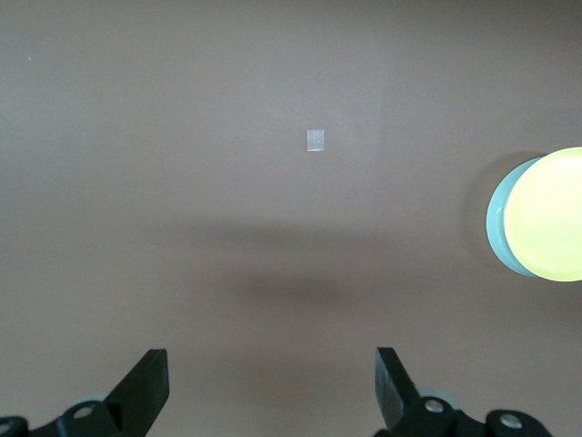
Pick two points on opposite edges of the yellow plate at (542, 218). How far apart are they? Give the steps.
Physical size: about 16.4 cm
Edge pixels: (542, 157), (542, 277)
Size in pixels = 277 - 157 = 120 px
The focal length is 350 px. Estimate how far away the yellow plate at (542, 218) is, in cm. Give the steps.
Depth = focal length * physical size / size in pixels = 350 * 16.4 / 120 = 47.8 cm
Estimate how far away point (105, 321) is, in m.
0.558
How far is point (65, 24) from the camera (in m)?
0.490
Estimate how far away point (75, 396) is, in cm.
57.9
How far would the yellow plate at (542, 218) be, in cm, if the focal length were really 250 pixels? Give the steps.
Depth = focal length * physical size / size in pixels = 250 * 16.4 / 120 = 34.2 cm
